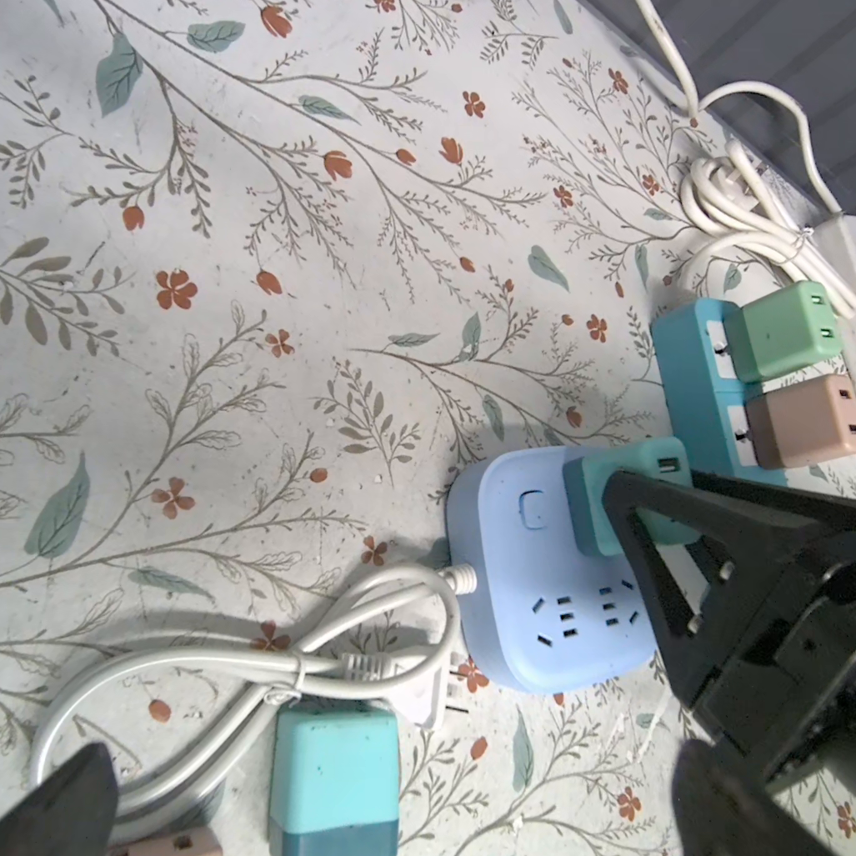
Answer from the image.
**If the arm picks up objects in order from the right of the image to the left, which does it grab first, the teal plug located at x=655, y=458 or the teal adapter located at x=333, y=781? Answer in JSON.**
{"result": "the teal plug"}

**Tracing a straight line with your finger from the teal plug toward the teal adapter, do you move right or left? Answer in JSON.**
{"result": "left"}

